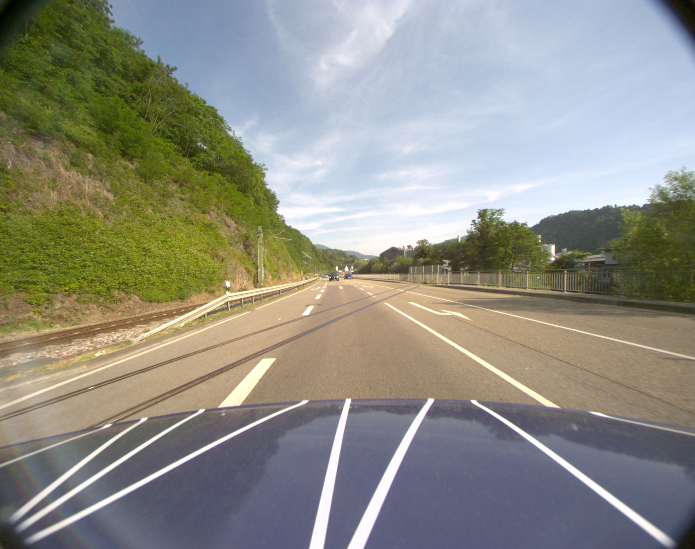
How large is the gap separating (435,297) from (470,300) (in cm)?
216

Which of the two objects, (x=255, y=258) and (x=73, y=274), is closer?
(x=73, y=274)

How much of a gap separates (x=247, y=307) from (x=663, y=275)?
57.5 ft

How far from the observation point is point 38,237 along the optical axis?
38.0 feet

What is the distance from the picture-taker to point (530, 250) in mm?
56500

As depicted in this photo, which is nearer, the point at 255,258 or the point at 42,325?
the point at 42,325

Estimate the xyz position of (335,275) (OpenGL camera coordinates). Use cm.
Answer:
(-280, 38, -5001)

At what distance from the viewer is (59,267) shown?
11154mm

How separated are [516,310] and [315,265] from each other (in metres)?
62.5

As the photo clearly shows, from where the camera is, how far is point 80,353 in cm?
599

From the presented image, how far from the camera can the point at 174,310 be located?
13533mm

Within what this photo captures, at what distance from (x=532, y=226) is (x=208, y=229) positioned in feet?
213

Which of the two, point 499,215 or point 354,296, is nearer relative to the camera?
point 354,296

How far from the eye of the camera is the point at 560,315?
300 inches

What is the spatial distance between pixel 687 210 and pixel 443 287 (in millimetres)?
12922

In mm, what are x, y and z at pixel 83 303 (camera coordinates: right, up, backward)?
(-11855, -1178, -10895)

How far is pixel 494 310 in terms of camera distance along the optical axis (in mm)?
9023

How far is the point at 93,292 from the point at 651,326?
20.2 metres

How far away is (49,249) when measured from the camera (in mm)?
11463

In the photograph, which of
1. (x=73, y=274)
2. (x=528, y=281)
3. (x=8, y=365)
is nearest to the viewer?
(x=8, y=365)

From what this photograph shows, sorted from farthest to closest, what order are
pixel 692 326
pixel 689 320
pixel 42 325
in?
pixel 42 325 > pixel 689 320 > pixel 692 326

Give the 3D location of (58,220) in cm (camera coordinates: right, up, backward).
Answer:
(-1588, 309, -1335)

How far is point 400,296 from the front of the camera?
15.2 metres
